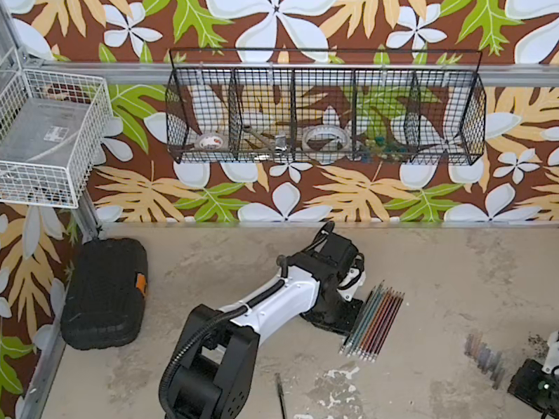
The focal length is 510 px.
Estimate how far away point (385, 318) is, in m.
1.056
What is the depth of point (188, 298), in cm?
110.0
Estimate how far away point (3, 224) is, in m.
0.927
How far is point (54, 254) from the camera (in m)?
1.108
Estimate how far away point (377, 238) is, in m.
1.220
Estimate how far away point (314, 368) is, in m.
0.996
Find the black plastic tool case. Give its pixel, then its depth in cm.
(105, 297), 101.9 cm
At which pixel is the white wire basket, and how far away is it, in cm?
(22, 156), 83.0 cm
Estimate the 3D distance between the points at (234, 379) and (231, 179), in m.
0.673
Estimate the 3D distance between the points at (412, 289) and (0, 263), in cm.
79.6
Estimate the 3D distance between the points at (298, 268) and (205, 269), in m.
0.437
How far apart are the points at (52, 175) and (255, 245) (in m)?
0.505
